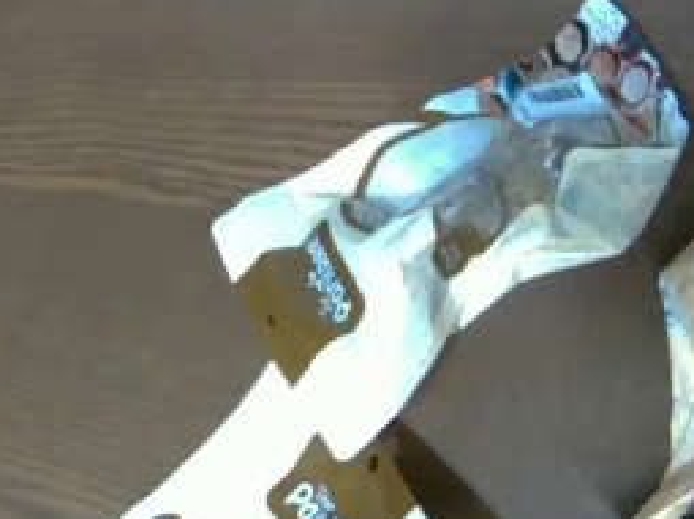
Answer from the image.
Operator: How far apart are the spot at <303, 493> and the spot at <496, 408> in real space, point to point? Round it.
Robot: 10 centimeters
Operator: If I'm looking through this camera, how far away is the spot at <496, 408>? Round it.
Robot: 42 centimeters
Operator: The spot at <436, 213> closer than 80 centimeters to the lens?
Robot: Yes
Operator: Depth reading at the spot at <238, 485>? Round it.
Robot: 44 centimeters
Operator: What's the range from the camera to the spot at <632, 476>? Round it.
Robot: 40 centimeters
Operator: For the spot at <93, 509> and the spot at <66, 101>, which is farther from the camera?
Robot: The spot at <66, 101>
